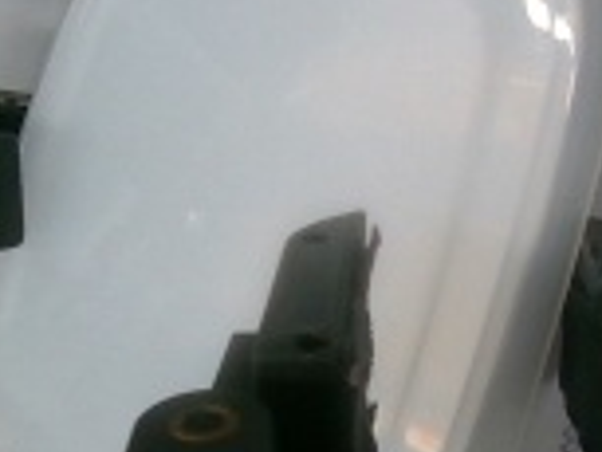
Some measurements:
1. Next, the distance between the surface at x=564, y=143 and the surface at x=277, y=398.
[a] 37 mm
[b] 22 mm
a
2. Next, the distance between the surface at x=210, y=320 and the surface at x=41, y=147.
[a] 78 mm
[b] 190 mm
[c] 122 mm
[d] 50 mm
a
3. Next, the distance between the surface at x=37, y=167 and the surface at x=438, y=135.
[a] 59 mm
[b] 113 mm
b
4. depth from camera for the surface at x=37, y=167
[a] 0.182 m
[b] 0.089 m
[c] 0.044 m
a
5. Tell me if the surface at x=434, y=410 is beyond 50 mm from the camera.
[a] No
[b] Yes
b
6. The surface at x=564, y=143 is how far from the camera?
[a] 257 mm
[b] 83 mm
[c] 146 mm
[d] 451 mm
b
